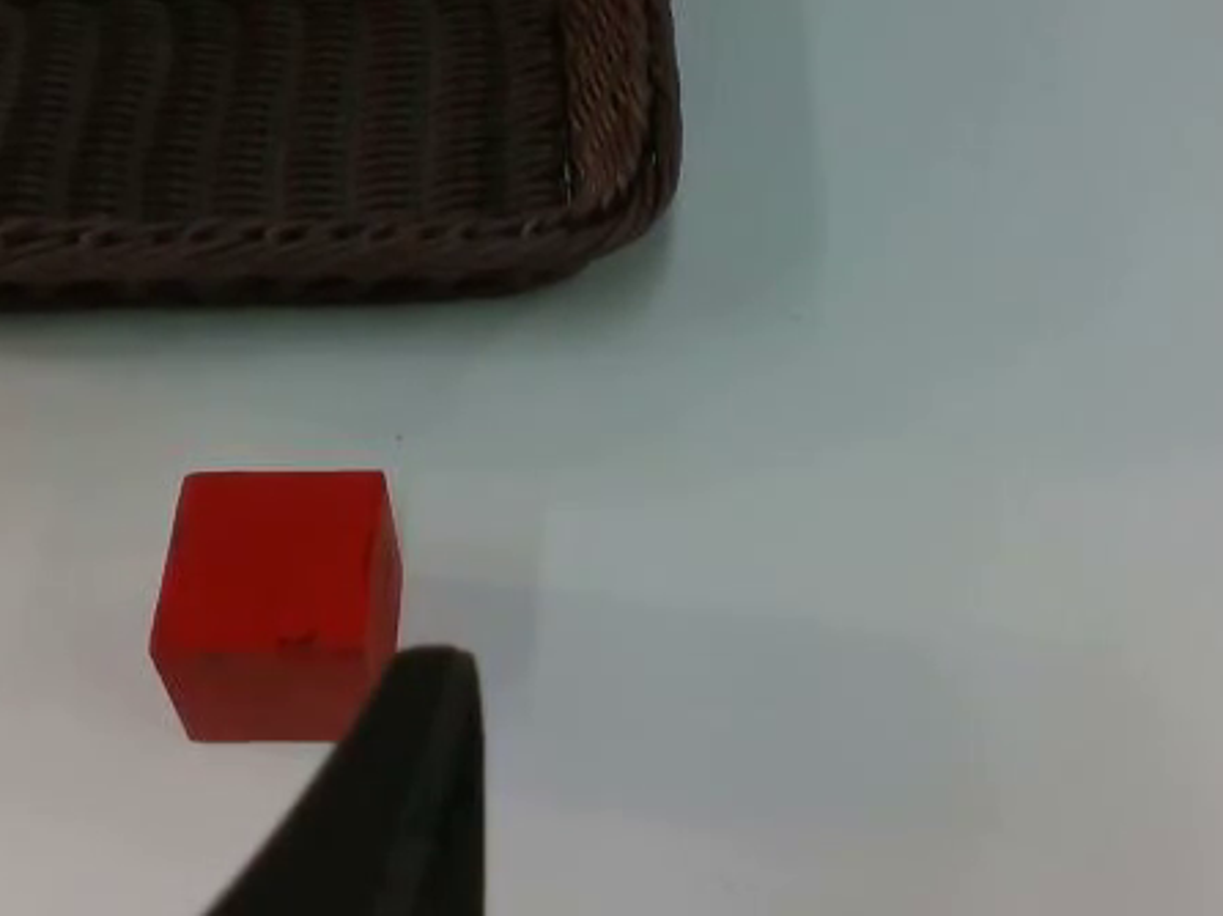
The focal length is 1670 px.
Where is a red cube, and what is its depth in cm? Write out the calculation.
Position in the image: (272, 643)
Endpoints: (275, 473), (275, 739)
Span in the image = 739 - 473 = 266 px
Physical span ~ 6.4 cm
Depth = focal length * physical span / span in the image = 1670 * 6.4 / 266 = 40.2 cm
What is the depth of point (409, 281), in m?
0.481
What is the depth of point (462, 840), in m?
0.098
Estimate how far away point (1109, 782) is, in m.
0.395
